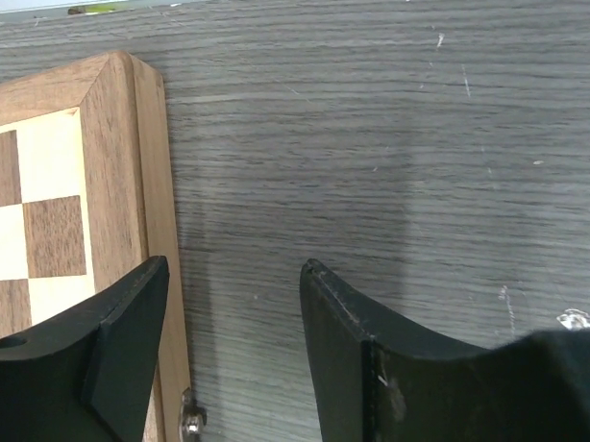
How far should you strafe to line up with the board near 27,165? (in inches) left 3.1
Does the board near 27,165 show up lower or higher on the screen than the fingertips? higher
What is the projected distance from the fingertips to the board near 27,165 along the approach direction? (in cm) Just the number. 3.7
